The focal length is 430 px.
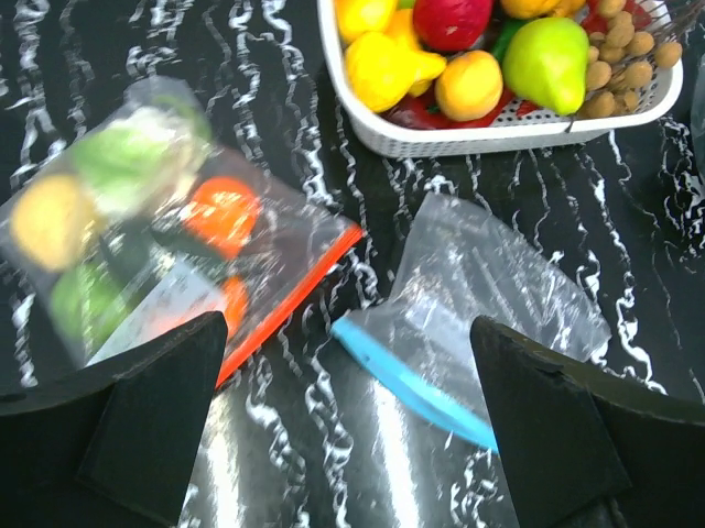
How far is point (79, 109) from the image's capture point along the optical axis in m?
0.437

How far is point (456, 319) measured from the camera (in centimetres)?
43.1

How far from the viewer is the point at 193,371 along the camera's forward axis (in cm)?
11.7

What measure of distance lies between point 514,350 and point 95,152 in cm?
33.4

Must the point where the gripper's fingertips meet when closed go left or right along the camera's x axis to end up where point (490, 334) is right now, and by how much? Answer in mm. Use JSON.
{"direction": "right", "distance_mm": 42}

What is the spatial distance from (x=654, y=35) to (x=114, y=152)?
1.689 feet

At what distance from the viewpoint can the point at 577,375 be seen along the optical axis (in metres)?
0.089

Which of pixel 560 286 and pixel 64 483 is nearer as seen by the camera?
pixel 64 483

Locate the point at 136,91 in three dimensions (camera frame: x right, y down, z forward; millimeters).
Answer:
(-187, -151, 364)

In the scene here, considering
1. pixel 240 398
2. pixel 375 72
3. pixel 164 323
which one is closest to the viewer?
pixel 164 323

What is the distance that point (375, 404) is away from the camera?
16.07 inches

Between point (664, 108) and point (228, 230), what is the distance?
1.413ft

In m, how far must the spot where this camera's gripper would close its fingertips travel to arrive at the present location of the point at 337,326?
0.222

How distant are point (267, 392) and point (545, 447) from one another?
34.6cm

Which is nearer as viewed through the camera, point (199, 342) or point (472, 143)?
point (199, 342)

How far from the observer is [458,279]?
0.443 meters

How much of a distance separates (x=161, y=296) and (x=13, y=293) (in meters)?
0.183

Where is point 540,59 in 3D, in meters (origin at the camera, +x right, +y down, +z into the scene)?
(0.168, -0.188, 0.384)

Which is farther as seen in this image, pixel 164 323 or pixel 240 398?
pixel 240 398

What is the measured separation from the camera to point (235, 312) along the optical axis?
1.129ft

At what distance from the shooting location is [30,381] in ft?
1.242

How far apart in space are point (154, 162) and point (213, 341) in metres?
0.250

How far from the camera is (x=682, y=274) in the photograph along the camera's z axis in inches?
18.70

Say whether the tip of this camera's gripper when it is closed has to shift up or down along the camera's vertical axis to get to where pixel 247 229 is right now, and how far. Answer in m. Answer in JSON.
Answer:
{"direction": "up", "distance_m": 0.052}

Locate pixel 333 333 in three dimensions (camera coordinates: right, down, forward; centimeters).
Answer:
(-2.0, 6.4, 41.8)

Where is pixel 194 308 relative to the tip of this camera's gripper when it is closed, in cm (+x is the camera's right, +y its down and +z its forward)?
(-12.1, 1.2, 18.0)

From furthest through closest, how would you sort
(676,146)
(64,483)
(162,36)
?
1. (676,146)
2. (162,36)
3. (64,483)
